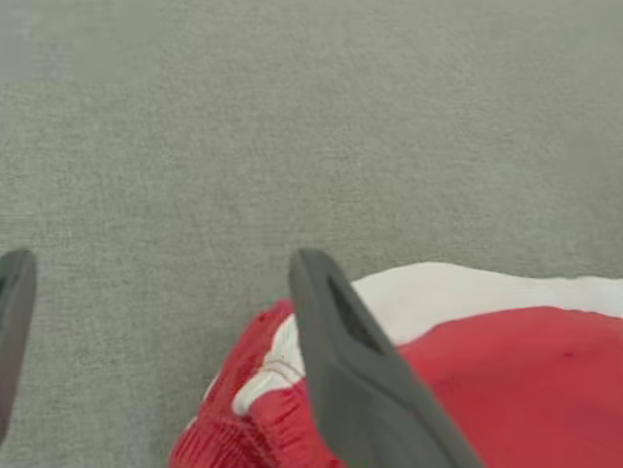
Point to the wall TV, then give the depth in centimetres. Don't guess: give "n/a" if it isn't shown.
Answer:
n/a
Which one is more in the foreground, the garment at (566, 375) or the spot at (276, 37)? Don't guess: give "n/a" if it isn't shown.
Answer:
the garment at (566, 375)
